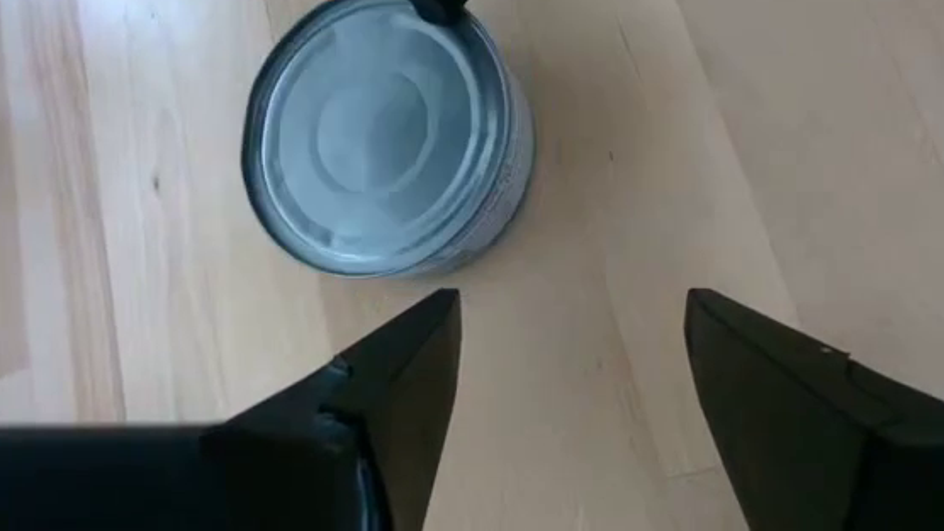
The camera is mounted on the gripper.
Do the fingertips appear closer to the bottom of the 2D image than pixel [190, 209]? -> yes
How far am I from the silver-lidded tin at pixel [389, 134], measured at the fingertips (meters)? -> 0.095
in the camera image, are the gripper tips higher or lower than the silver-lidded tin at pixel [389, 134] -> lower
